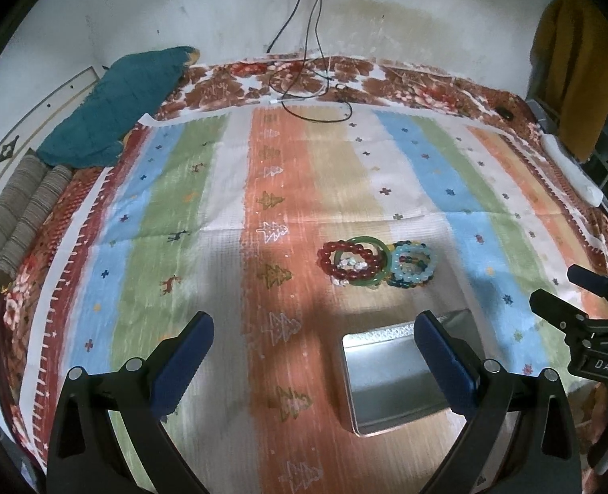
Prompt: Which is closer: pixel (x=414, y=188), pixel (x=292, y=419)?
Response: The closer one is pixel (x=292, y=419).

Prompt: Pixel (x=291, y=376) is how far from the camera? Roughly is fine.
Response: 22 cm or so.

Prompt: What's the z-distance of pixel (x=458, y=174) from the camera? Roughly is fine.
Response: Approximately 44 cm.

